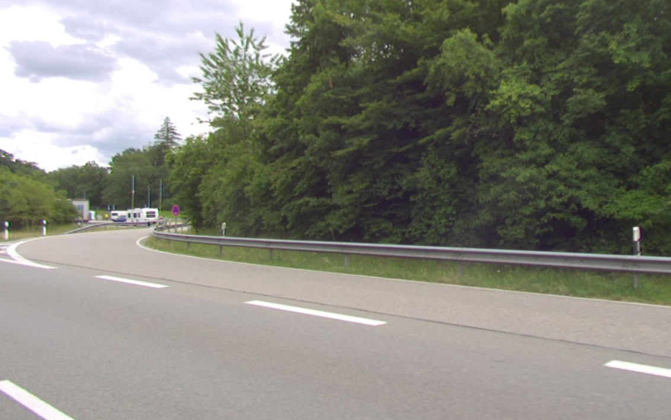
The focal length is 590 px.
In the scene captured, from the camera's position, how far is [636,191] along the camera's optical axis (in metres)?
12.7

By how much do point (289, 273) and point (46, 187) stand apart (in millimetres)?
55452

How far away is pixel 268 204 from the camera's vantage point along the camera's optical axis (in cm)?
2754

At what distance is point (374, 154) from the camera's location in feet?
70.5

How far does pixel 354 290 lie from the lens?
457 inches

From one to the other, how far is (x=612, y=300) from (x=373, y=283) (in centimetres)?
504

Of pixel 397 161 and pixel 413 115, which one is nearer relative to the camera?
pixel 413 115

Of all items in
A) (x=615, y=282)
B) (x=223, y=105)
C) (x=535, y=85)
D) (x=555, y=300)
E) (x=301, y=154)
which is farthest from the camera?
(x=223, y=105)

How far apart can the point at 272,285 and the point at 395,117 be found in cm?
828

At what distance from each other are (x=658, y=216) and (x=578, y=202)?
5.50 feet

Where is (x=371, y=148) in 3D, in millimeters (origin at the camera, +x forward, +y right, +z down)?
(18690, 1145, -1893)

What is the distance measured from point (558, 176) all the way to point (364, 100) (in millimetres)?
7651

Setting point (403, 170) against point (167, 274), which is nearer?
point (167, 274)

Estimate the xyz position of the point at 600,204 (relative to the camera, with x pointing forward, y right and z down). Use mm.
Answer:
(12573, 5866, -106)

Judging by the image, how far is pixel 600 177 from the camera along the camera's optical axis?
43.0ft

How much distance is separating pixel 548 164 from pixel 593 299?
563 cm

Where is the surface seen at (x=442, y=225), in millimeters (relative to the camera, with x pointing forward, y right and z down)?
(16608, 3052, 431)

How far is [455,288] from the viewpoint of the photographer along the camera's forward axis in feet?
39.4

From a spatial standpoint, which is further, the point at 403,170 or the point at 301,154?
the point at 301,154

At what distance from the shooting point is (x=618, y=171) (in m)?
13.1

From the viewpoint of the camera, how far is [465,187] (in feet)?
55.6

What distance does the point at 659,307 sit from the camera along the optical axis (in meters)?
8.75

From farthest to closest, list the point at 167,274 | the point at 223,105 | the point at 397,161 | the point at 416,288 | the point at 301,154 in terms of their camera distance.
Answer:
the point at 223,105
the point at 301,154
the point at 397,161
the point at 167,274
the point at 416,288
